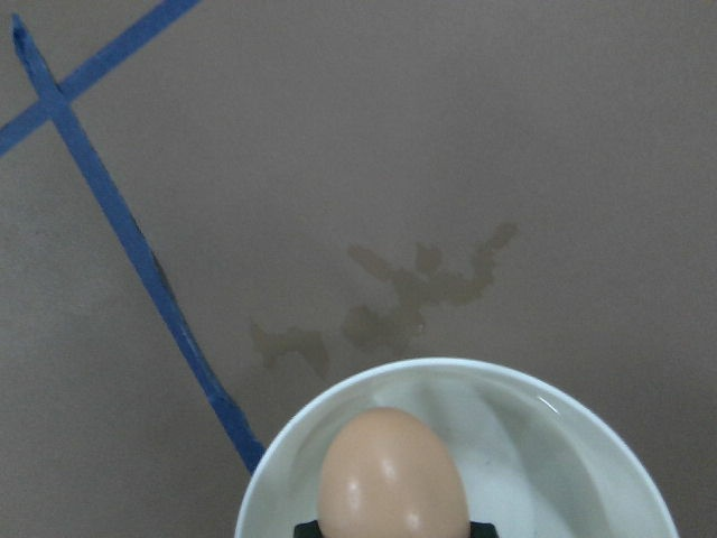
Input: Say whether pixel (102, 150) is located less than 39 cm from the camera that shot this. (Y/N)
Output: Y
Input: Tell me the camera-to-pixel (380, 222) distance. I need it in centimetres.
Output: 19.5 cm from the camera.
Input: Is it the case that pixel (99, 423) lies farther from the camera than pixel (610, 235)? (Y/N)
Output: Y
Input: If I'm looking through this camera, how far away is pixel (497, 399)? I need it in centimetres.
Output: Looks like 18.1 cm.
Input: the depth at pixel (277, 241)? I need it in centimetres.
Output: Looks like 20.1 cm.
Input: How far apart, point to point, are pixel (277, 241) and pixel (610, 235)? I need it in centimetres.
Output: That's roughly 12.1 cm.
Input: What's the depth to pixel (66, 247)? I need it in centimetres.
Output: Roughly 21.6 cm from the viewpoint.
